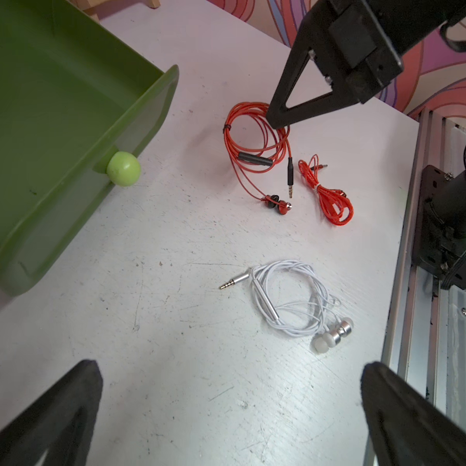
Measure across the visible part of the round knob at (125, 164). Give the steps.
Physical size ≈ 2.3 cm
Edges: (116, 184), (131, 154)
Size in the image = √((131 − 116)² + (184 − 154)²) = 34 px
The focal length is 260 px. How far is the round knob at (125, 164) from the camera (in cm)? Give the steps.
Distance = focal length × physical size / size in the image = 260 × 2.3 / 34 = 17.6 cm
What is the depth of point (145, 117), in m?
0.196
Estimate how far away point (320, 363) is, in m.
0.230
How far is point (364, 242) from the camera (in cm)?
31.6
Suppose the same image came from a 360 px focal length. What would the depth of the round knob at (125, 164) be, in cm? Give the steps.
Distance = focal length × physical size / size in the image = 360 × 2.3 / 34 = 24.4 cm
